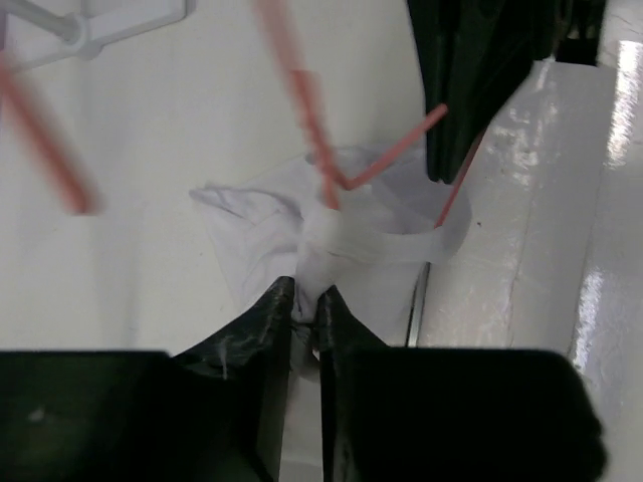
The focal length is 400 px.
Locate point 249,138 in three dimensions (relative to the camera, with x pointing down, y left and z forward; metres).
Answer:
(-0.136, 0.091, 0.501)

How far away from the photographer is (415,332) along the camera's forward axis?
0.444m

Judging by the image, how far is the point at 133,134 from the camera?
0.558 meters

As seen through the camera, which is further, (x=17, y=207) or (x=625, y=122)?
(x=17, y=207)

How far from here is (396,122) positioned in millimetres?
443

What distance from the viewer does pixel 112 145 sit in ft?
1.872

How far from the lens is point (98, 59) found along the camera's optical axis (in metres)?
0.574

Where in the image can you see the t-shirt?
(372, 263)

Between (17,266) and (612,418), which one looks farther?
(17,266)

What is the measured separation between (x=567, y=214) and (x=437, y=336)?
0.183 meters

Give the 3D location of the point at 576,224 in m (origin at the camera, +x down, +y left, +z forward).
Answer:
(-0.020, -0.256, 0.393)

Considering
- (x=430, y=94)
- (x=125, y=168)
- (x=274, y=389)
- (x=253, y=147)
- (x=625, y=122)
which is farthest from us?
(x=125, y=168)

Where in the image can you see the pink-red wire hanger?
(313,121)

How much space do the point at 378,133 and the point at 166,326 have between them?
1.261ft

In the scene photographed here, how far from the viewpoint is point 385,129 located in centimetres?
44.7

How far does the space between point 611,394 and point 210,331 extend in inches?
18.09

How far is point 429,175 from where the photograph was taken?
0.204 metres

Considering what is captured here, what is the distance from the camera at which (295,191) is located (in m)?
0.482

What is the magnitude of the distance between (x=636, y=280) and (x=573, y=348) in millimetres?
89
